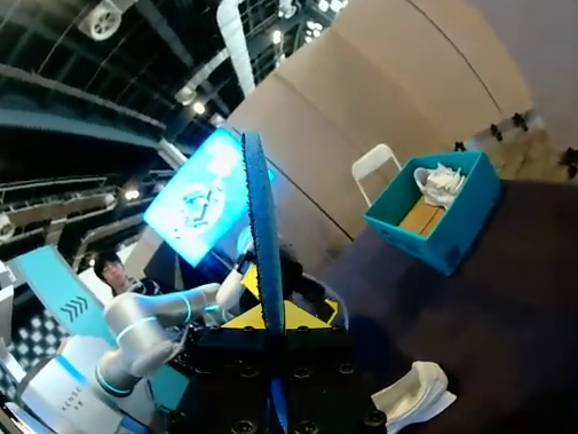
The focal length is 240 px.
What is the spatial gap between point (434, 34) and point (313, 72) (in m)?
1.191

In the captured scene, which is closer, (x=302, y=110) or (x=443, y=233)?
(x=443, y=233)

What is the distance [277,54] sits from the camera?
16.780 feet

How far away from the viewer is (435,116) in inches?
78.03

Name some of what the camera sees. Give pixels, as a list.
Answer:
- insole [260,229]

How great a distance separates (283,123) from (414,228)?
1.625 meters

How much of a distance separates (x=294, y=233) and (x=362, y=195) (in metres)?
0.731

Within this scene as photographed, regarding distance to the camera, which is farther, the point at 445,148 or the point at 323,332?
the point at 445,148

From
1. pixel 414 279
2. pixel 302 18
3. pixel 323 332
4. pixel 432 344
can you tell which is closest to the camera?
pixel 323 332

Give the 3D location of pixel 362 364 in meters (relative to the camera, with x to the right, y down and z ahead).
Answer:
(0.187, 0.369, 0.503)

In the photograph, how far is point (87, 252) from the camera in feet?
14.445

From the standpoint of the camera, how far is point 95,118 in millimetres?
3008

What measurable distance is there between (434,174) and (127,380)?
3.438 ft

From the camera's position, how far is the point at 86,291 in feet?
6.196

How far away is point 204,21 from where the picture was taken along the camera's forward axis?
10.466ft

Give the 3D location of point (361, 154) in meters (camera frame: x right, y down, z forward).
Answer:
(0.670, -0.578, 2.111)

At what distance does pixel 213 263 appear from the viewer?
2.166m

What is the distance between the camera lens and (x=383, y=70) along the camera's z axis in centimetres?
193.2
